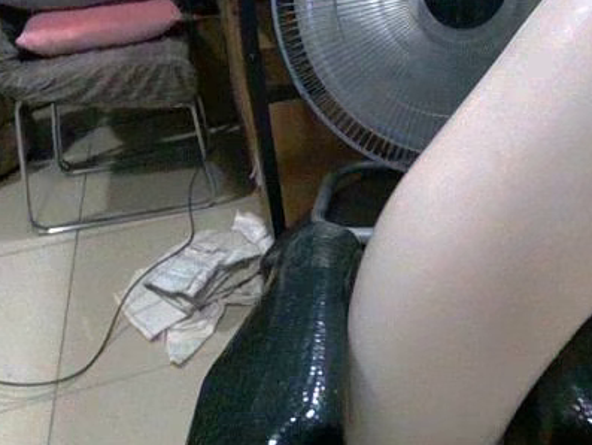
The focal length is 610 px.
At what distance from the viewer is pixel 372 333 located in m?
0.062

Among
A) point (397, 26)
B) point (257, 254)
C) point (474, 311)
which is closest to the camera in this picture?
point (474, 311)

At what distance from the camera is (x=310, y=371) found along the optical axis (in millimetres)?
56

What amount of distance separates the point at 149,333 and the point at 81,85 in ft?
1.837

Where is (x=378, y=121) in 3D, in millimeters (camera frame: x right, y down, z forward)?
(96, -119, 698)

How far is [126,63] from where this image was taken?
4.290 feet

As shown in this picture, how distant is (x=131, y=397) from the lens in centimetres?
98.8

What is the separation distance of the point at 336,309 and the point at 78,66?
137.6 centimetres

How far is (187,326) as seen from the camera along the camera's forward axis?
1097 millimetres

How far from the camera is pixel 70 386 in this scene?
1028 millimetres

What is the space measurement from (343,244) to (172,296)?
1.076m

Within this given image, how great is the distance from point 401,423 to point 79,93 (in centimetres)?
136.6

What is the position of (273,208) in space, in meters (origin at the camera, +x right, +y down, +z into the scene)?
(-0.032, -0.022, 0.921)

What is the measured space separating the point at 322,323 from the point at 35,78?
1394 millimetres

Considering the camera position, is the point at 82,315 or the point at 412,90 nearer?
the point at 412,90

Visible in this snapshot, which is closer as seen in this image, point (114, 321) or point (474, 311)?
point (474, 311)

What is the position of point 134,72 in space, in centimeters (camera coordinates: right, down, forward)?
(-33.8, -31.9, 130.1)

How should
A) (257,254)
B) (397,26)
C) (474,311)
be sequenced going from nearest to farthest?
(474,311), (397,26), (257,254)

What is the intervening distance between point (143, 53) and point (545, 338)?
137.3cm

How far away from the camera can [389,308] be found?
61mm

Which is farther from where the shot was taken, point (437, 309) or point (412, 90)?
point (412, 90)

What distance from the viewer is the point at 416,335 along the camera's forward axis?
0.059 metres

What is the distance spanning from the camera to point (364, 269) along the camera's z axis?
0.065 metres
